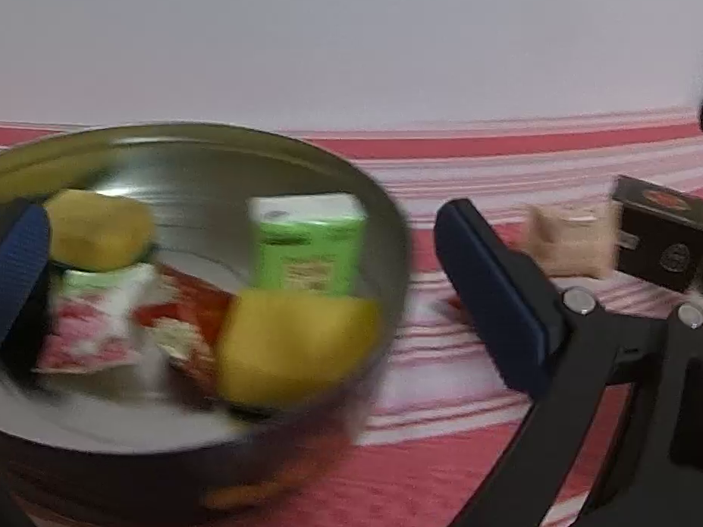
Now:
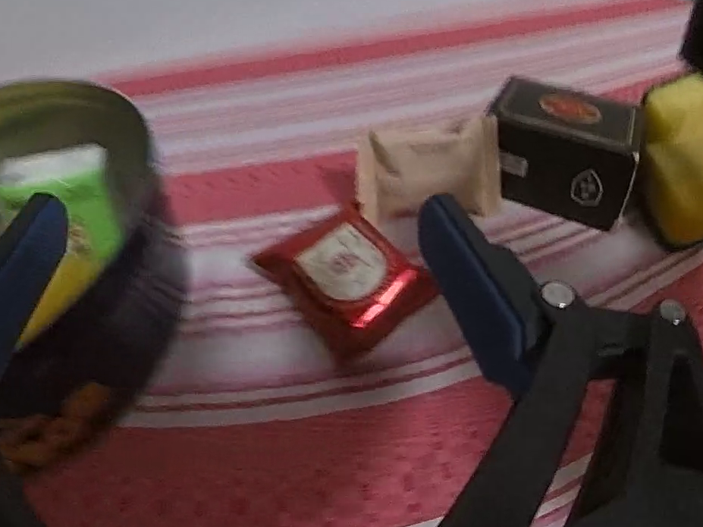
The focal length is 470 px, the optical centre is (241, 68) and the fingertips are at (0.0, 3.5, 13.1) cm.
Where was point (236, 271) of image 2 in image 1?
[425, 314]
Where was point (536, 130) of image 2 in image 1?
[648, 213]
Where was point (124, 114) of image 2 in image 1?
[344, 171]
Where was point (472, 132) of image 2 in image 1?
[603, 213]
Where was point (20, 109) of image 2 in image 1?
[195, 150]
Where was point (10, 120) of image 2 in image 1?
[177, 159]
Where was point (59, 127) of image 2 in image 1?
[243, 174]
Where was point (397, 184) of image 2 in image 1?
[550, 249]
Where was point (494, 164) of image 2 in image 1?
[615, 240]
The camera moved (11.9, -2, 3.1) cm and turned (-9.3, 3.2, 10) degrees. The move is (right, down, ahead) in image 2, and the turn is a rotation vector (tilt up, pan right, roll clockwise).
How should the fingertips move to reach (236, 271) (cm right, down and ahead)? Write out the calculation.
Match in image 1: (425, 314)
Lens distortion: too large to triangulate
Depth: about 20.3 cm
Right of the camera: about -0.2 cm
Down from the camera: about 9.4 cm
From the fingertips = (right, down, depth) - fingertips = (-0.2, 9.4, 20.3) - (0.0, 3.5, 13.1) = (-0.2, 5.9, 7.2) cm
Between the fingers? no
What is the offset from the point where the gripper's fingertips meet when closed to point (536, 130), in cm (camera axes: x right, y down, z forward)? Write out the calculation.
Match in image 1: (648, 213)
Lens distortion: too large to triangulate
Depth: about 19.3 cm
Right of the camera: about 14.3 cm
Down from the camera: about 3.0 cm
From the fingertips = (right, down, depth) - fingertips = (14.3, 3.0, 19.3) - (0.0, 3.5, 13.1) = (14.3, -0.5, 6.2) cm
Between the fingers? no
